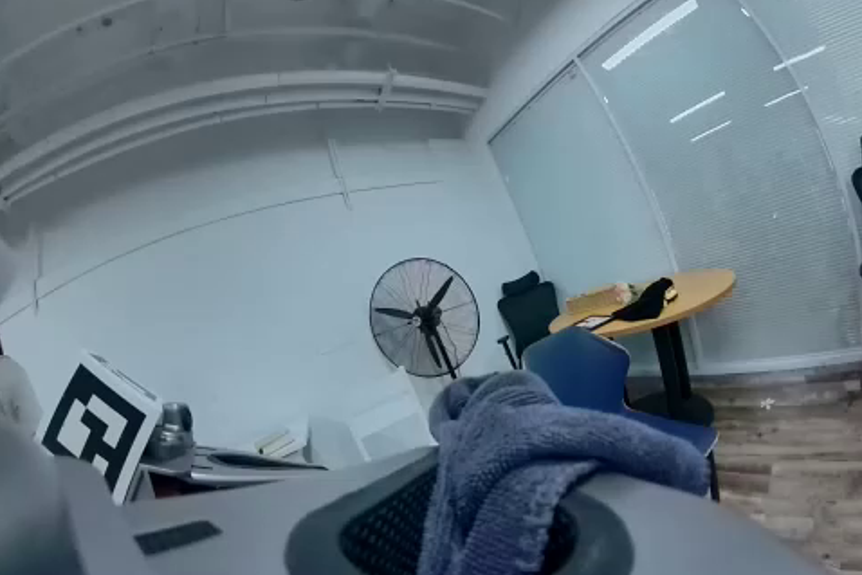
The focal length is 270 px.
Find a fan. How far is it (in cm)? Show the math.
Pixel: (422, 309)
Opposite edges: (424, 258), (424, 375)
Size in the image = 375 − 258 = 117 px
Physical size ≈ 74.1 cm
Distance from the camera = focal length × physical size ÷ size in the image = 270 × 74.1 ÷ 117 = 171.0 cm
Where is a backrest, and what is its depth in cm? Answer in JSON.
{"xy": [583, 366], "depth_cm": 91.8}
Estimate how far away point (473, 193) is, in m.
2.395
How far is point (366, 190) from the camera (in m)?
1.914
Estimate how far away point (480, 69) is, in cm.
204.0
